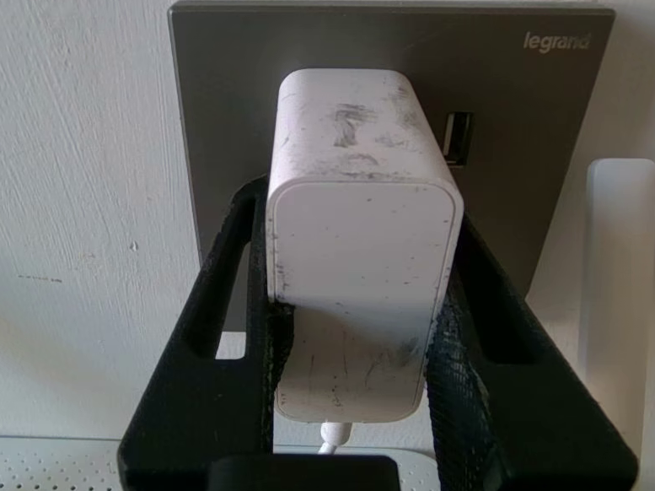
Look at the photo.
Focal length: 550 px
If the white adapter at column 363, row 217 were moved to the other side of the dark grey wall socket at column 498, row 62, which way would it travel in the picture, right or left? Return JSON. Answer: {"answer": "right"}
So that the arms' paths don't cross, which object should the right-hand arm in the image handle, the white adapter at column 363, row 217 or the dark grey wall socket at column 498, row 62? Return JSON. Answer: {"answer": "the dark grey wall socket"}
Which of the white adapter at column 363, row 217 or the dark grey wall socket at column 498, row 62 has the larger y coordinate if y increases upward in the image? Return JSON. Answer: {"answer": "the dark grey wall socket"}
